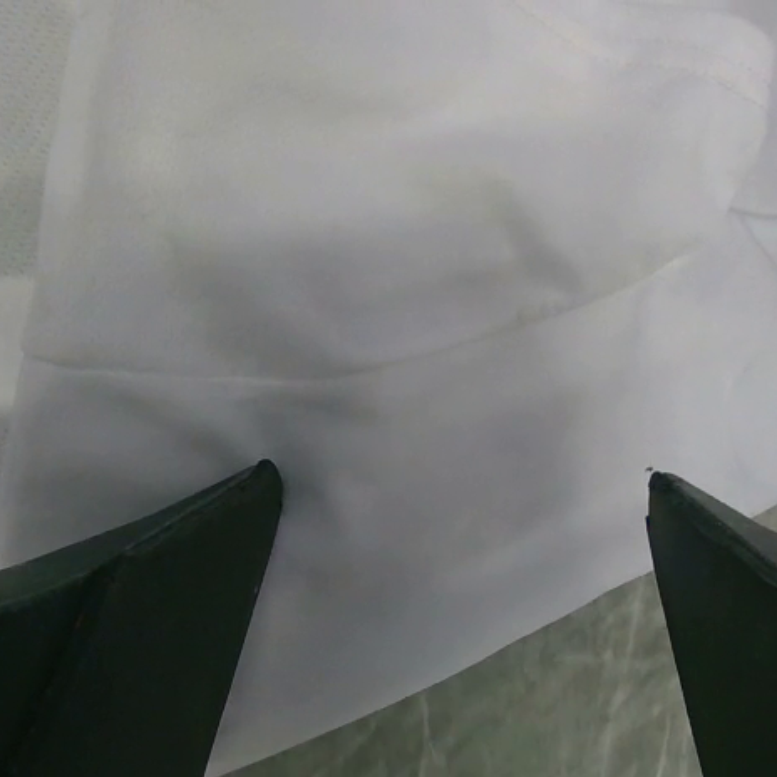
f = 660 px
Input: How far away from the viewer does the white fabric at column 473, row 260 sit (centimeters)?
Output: 17.0 cm
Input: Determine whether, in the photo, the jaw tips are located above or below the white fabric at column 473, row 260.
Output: below
